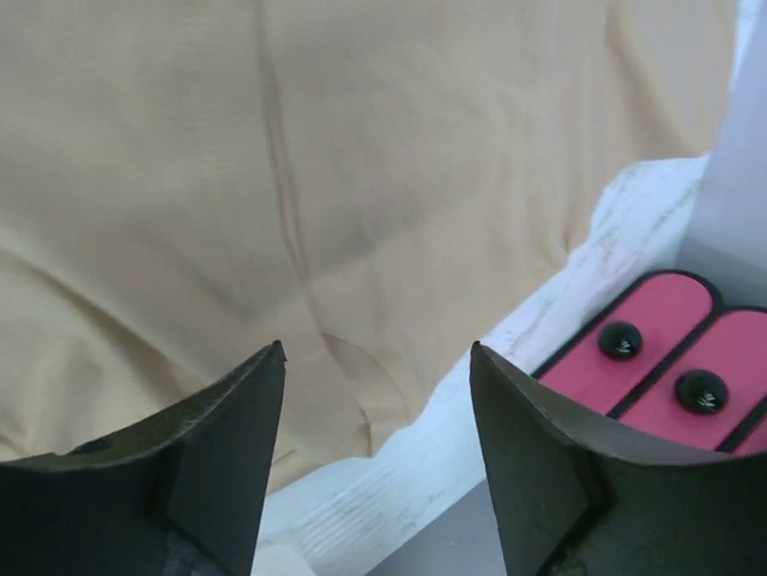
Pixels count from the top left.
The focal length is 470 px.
(1) what is distance of the cloth at (348, 180) to the camera
Solution: The depth is 18.1cm.
(2) How far is the cloth at (348, 180) displaced sideways from the gripper fingers?
Solution: 1.0cm left to line up with the cloth at (348, 180).
